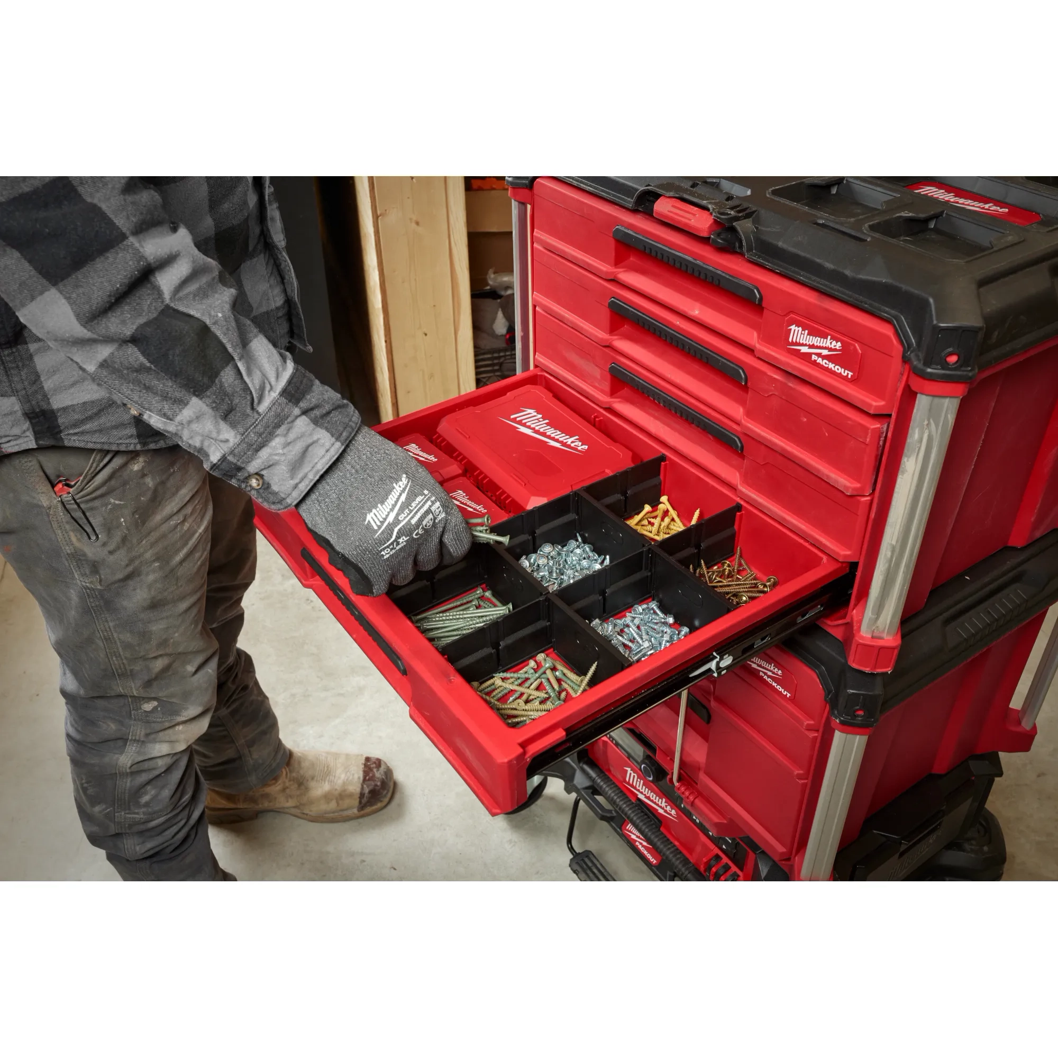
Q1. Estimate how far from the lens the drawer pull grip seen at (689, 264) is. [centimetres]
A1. About 152.0 cm.

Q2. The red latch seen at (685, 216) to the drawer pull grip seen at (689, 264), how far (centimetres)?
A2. About 5.1 cm.

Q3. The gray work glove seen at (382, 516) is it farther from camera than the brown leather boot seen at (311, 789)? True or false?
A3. False.

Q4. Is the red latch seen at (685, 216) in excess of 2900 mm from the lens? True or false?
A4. False.

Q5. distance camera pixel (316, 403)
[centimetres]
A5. About 139.2 cm.

